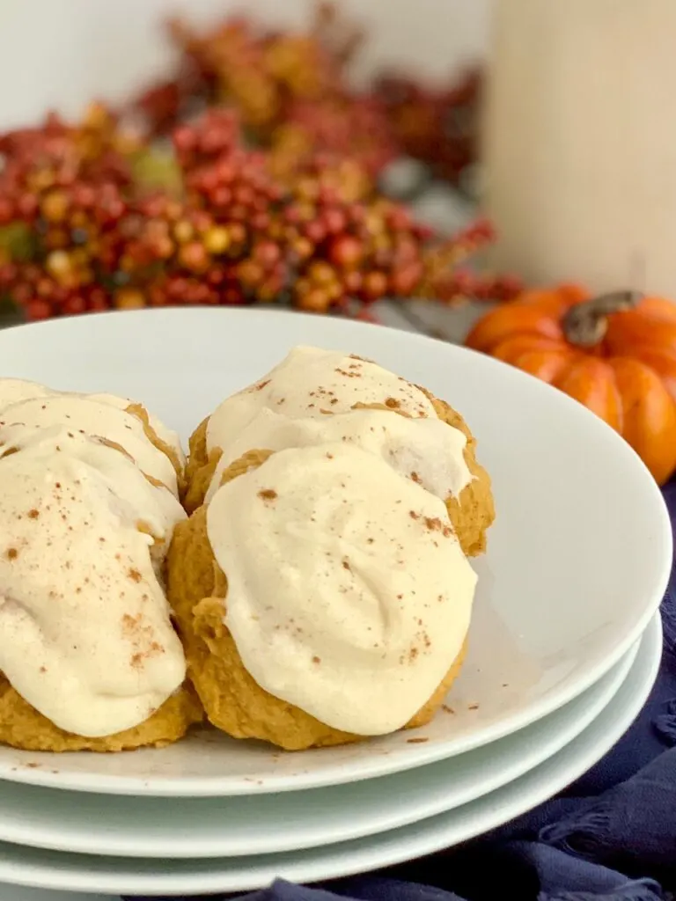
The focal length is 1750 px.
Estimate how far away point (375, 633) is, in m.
0.326
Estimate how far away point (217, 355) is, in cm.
47.2
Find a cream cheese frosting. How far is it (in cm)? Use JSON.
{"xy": [341, 585], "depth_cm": 32.7}
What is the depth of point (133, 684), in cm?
32.6
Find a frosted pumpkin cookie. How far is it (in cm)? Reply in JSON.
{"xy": [352, 420], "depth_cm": 35.2}
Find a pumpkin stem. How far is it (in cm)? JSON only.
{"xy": [596, 316], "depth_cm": 51.4}
